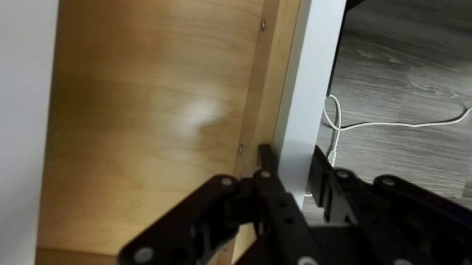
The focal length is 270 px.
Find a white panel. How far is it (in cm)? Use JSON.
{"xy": [308, 84], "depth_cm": 14.8}
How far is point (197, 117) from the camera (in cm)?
21.5
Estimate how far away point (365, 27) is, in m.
0.967
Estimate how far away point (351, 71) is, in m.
0.985
